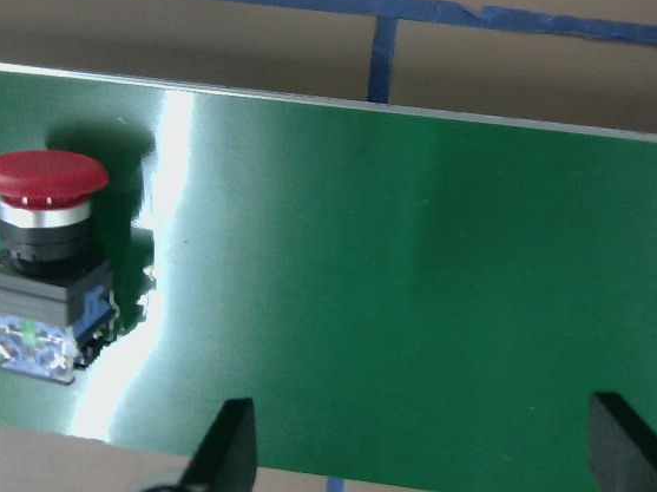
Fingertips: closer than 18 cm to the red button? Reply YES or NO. YES
